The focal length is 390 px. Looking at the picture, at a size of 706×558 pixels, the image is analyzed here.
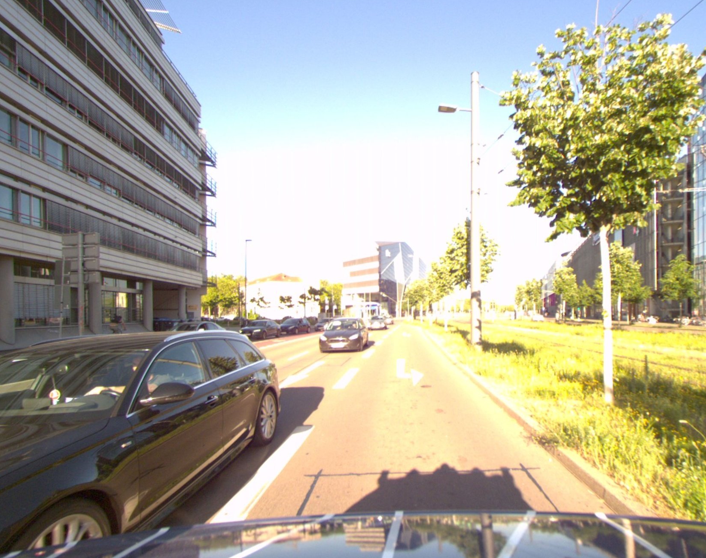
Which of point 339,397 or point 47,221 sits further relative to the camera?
point 47,221

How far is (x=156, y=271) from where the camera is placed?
102 ft

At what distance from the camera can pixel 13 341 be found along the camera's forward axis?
19.3 meters

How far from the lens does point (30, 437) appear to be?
2686 millimetres

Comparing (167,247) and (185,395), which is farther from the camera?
(167,247)

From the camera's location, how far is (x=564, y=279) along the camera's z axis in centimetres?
3635

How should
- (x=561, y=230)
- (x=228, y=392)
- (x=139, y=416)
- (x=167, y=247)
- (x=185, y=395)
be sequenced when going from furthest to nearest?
(x=167, y=247), (x=561, y=230), (x=228, y=392), (x=185, y=395), (x=139, y=416)

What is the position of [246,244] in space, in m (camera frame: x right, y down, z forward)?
(-9.31, -3.00, 37.60)

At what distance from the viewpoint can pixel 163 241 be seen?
3257 centimetres

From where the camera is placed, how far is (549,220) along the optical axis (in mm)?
5733

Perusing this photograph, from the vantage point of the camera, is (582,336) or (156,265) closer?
(582,336)

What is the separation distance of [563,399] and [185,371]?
17.6ft

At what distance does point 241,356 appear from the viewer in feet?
15.9

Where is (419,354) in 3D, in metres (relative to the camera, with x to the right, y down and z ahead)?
(2.70, 3.00, 14.97)

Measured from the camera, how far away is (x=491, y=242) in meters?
16.5

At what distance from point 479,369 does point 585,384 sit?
2582 mm

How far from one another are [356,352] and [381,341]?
7095 millimetres

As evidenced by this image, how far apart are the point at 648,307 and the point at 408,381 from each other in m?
64.1

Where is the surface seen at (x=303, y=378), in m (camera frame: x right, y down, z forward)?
(-1.27, 2.72, 10.62)

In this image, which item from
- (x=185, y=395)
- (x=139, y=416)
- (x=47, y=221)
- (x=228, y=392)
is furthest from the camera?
(x=47, y=221)

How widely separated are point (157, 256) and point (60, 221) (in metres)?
9.58

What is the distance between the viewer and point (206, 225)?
147 feet

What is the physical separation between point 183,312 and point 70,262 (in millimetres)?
18941
